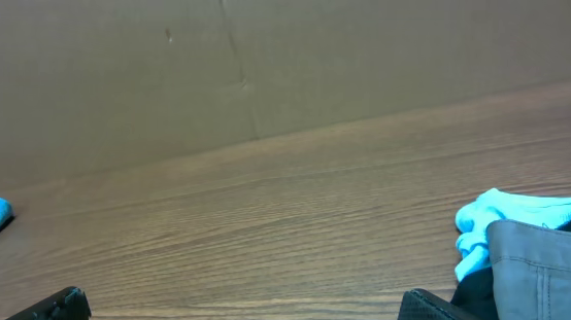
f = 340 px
Query: If we only count the gripper's forward direction, how far is the grey fabric at (531, 250) from the fingertips? Measure in cm.
Result: I'd say 12.5 centimetres.
Query: L/R offset to the grey fabric at (531, 250) from the tips? Measure in cm.
Result: Just about 20.5 centimetres to the right.
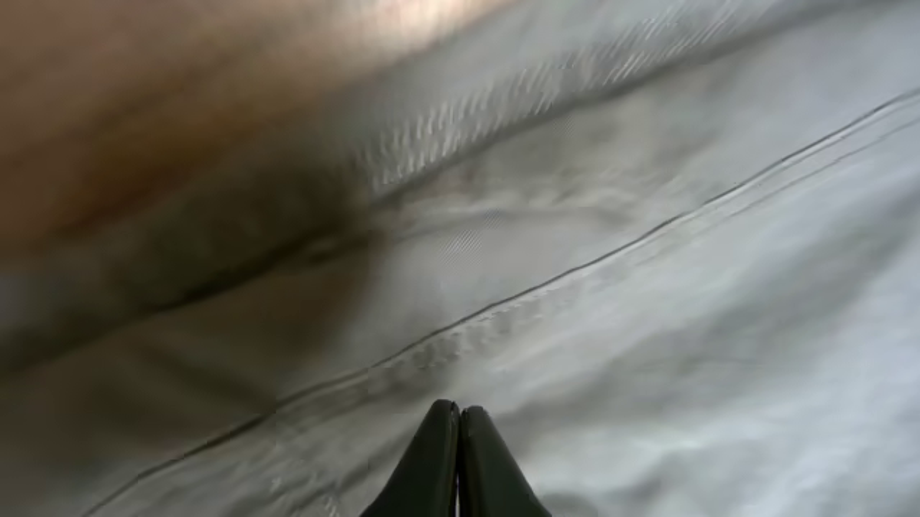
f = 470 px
Query: If we only count the gripper's forward direction, how far is the grey fabric at (634, 282) from the fingertips? Measure in cm.
Result: I'd say 5.2 centimetres.
Query: L/R offset to the grey fabric at (634, 282) from the tips? Measure in cm.
Result: Just about 5.3 centimetres to the right.
